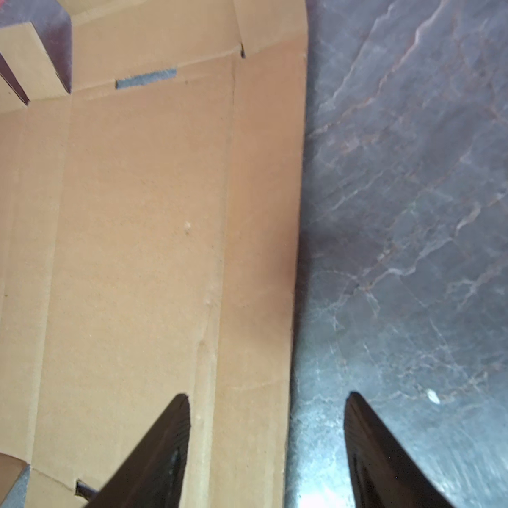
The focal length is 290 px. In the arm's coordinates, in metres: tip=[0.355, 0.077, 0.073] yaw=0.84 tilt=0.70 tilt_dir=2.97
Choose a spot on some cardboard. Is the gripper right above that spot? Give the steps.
Cardboard: at (89, 284)
Going straight down, the gripper lands at: (308, 361)
Offset right in the picture ≈ -0.164 m
Offset up in the picture ≈ 0.037 m
Picture right, in the arm's axes = (cos(yaw), sin(yaw)) = (cos(0.84), sin(0.84)) = (0.667, 0.745)
Picture up, in the arm's axes = (-sin(yaw), cos(yaw)) = (-0.745, 0.667)
Move = offset right × picture right + offset up × picture up = -0.164 × (0.667, 0.745) + 0.037 × (-0.745, 0.667) = (-0.137, -0.098) m
New position = tip + move = (0.355, 0.077) + (-0.137, -0.098) = (0.218, -0.021) m
Distance to move = √((-0.137)² + (-0.098)²) = 0.168 m
Lined up (within 0.02 m)? 0.168 ≥ 0.02, so no
